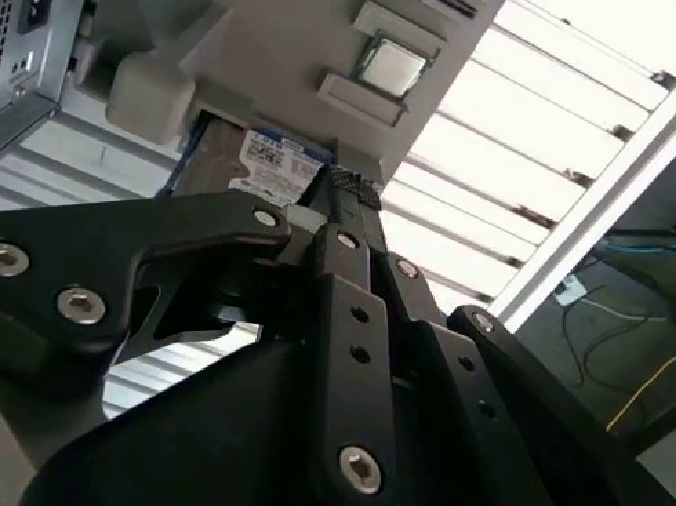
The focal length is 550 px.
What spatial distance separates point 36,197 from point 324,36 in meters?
0.250

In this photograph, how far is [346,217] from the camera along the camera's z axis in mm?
143

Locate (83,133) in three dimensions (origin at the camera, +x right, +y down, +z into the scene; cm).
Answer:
(-17.9, -8.4, 37.1)

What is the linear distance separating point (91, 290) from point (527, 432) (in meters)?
0.080

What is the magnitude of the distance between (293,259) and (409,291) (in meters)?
0.026

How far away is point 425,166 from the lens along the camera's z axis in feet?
1.276

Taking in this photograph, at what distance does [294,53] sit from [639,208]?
1278mm

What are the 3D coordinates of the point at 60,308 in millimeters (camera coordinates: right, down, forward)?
(-36, 7, 68)

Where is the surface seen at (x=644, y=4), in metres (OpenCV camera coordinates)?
(0.184, -0.149, 0.331)

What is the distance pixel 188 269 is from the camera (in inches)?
3.80

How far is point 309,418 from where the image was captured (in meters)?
0.070

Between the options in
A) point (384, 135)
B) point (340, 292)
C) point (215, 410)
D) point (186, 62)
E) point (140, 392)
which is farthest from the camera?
point (140, 392)

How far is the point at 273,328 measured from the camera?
0.112m

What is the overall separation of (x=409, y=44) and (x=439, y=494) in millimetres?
294

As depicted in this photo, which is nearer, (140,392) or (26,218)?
(26,218)

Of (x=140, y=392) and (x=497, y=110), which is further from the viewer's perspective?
(x=140, y=392)

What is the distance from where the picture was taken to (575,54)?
13.66 inches

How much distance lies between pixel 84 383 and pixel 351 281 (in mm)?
53

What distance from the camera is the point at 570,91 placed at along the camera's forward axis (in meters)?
0.360

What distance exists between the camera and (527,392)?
0.348 feet

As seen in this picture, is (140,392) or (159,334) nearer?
(159,334)

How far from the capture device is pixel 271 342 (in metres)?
0.089

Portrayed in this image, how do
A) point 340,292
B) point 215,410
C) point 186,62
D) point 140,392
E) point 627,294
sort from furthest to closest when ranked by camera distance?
point 627,294, point 140,392, point 186,62, point 340,292, point 215,410
